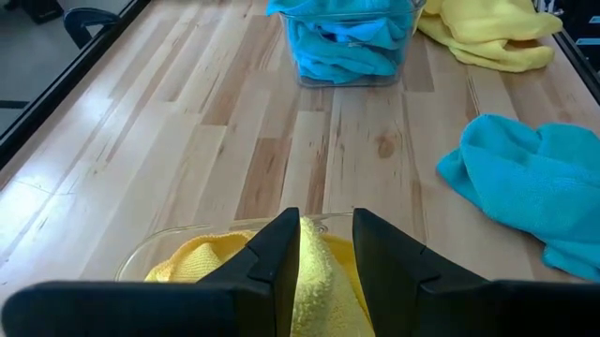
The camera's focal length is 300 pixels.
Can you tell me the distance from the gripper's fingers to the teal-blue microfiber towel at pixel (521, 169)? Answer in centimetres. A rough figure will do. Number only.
23
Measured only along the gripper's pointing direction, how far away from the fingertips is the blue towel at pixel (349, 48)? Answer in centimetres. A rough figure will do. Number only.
31
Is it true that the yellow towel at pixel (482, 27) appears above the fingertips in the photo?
yes
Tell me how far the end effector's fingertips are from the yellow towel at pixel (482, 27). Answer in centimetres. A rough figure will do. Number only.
44
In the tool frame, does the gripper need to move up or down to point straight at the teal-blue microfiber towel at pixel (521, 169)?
down
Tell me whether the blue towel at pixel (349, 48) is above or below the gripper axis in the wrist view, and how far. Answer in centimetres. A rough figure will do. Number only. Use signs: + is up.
+7
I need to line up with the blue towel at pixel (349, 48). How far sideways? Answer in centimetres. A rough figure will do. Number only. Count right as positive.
+5
